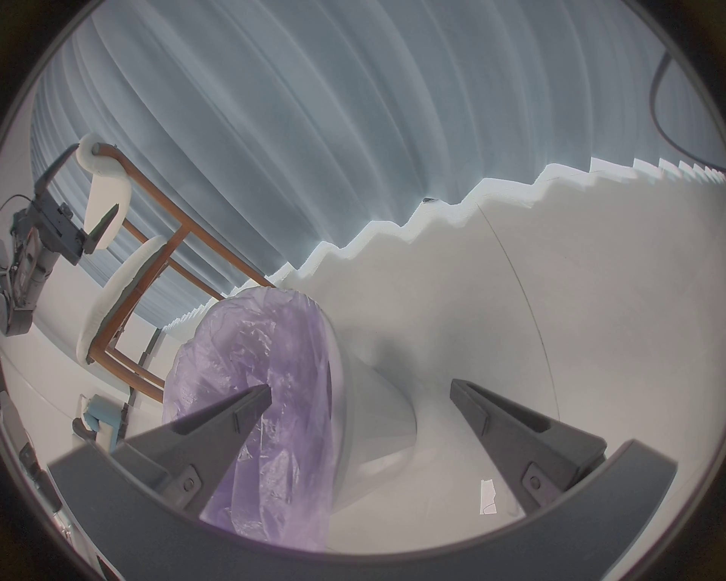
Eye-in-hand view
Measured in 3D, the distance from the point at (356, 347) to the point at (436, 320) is 7 inches.
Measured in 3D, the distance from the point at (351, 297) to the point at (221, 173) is 20 inches.
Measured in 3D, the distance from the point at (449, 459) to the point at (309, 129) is 28 inches.
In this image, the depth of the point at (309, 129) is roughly 15 inches.
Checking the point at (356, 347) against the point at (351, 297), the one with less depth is the point at (356, 347).
